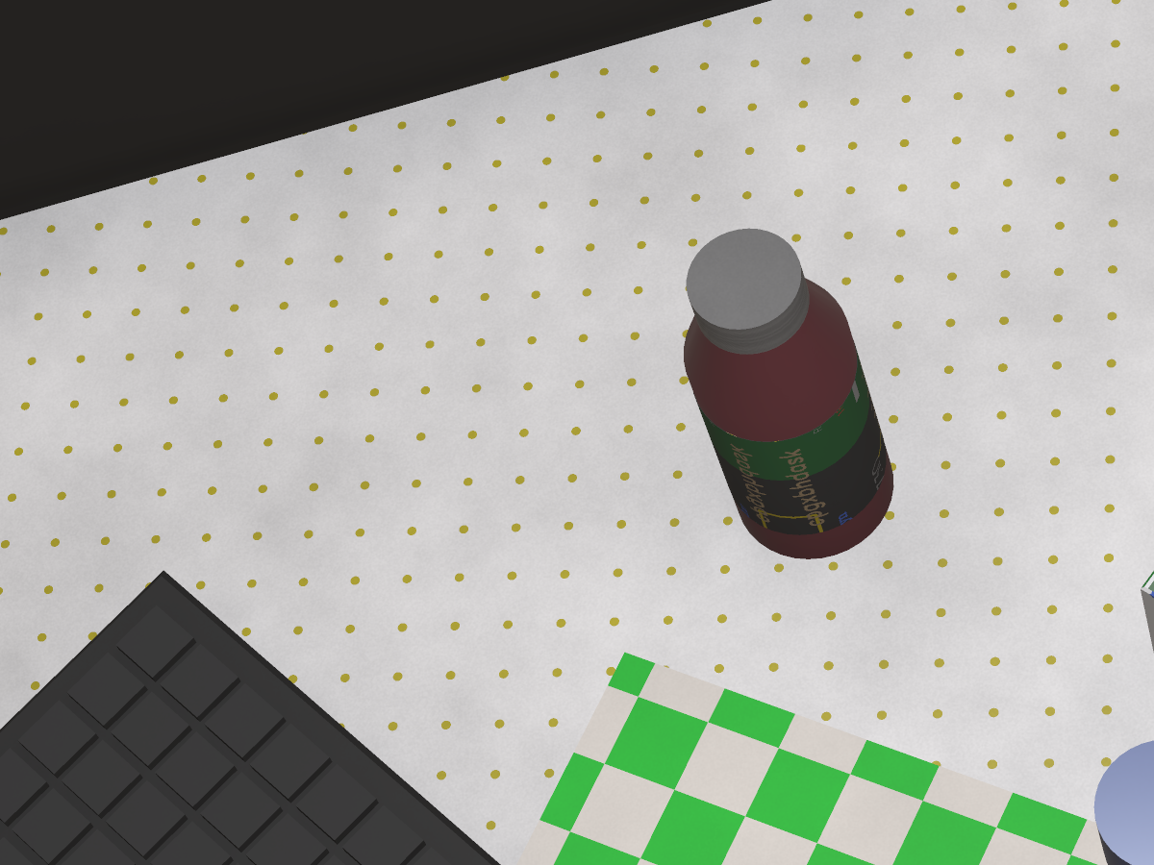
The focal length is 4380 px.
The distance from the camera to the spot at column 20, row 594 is one hundred twenty-six centimetres.
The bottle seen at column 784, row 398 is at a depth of one hundred fourteen centimetres.
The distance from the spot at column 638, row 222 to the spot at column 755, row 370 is fifteen centimetres.
